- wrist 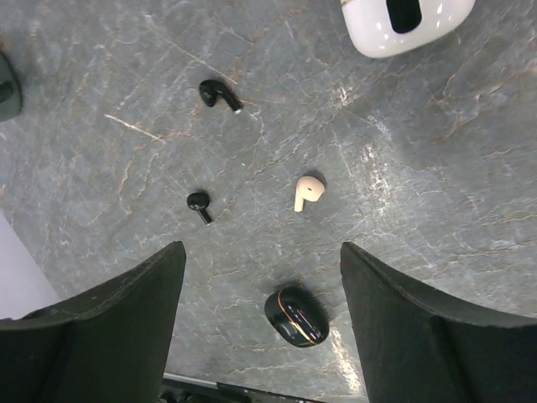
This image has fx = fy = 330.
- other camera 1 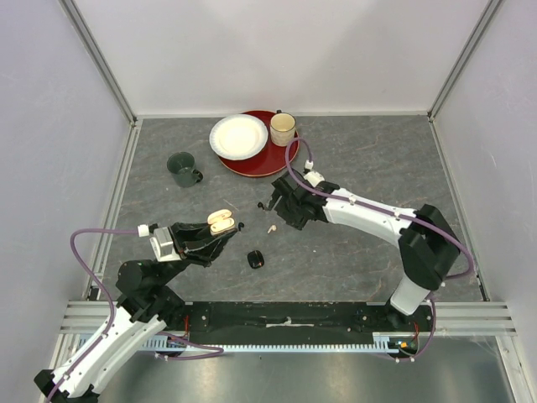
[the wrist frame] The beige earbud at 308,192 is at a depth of 0.213 m.
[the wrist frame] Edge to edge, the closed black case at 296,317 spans 0.041 m.
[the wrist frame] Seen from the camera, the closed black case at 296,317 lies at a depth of 0.255 m.
